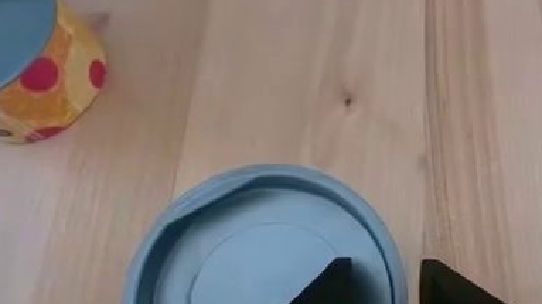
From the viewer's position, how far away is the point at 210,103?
19.1cm

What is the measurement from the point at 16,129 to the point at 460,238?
174 mm

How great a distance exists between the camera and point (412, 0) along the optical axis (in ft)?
0.61

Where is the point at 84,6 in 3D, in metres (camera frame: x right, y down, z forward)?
(-0.082, -0.064, 0.226)

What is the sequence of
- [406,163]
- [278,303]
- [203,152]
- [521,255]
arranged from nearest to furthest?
[278,303] < [521,255] < [406,163] < [203,152]

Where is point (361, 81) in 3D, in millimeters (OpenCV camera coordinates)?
(36, -27, 179)

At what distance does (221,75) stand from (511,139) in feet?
0.38

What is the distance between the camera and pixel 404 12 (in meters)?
0.19

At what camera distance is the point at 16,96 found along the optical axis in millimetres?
181

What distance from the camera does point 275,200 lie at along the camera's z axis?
11.4 centimetres

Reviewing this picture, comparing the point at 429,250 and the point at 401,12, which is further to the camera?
the point at 401,12

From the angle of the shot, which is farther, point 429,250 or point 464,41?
point 464,41

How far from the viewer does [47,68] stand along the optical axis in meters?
0.18

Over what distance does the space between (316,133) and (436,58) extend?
2.18 inches

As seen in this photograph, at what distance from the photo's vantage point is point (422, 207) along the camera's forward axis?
0.15m

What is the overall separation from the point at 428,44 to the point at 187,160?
0.342 feet

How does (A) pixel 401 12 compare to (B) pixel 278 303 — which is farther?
(A) pixel 401 12

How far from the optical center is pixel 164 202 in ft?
0.59

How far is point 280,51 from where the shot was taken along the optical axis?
0.19 meters

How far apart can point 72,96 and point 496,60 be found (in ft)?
0.55

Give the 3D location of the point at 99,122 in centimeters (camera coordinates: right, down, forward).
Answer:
(-6.9, -1.1, 20.1)

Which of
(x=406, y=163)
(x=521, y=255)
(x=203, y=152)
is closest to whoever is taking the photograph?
(x=521, y=255)

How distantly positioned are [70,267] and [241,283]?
3.87 inches
